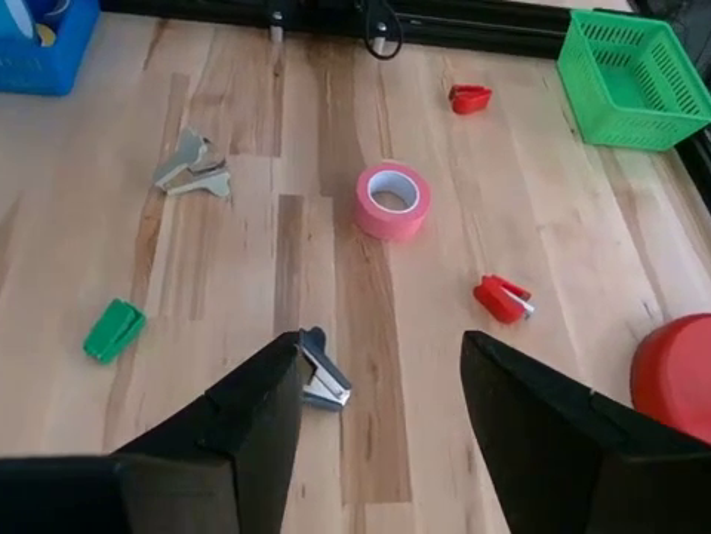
<question>Using depth, how far is the table at (x=39, y=223) from pixel (x=360, y=410)? Reply in plain English.</question>
<answer>About 27.1 cm.</answer>
<question>What's the camera depth reading for the grey staple remover at (x=323, y=378)? Reply in plain English.</question>
<answer>30.5 cm, roughly.</answer>
<question>Determine the distance from pixel (x=208, y=378) to pixel (x=631, y=227). Reply in plain English.</question>
<answer>Best guess: 38.6 cm.</answer>
